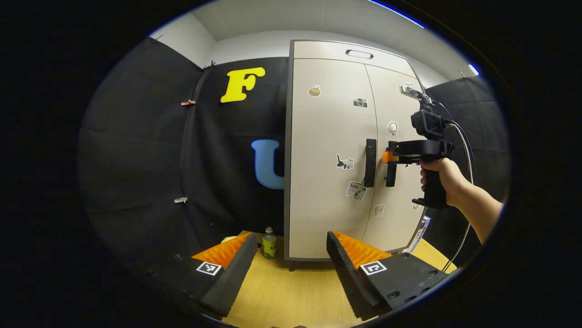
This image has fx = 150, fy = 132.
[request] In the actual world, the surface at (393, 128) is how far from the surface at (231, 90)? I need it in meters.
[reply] About 0.909 meters, straight-line.
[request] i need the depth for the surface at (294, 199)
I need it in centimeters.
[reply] Depth: 41.6 centimeters.
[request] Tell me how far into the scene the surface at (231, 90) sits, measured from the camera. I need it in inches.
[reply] Roughly 30.0 inches.
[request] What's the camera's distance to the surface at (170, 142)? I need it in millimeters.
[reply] Depth: 625 millimeters.
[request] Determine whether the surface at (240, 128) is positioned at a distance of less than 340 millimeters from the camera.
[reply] No.
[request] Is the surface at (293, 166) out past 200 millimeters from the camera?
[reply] Yes.
